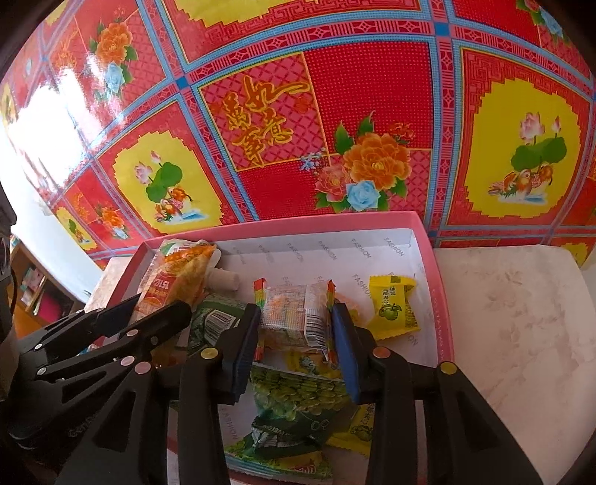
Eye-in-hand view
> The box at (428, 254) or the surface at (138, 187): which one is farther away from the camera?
The surface at (138, 187)
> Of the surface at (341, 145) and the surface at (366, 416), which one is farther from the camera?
The surface at (341, 145)
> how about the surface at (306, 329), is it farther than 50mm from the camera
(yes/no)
Yes
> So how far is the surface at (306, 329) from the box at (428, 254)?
~86mm
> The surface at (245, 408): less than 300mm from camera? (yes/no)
Yes
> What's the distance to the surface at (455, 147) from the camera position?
~103mm
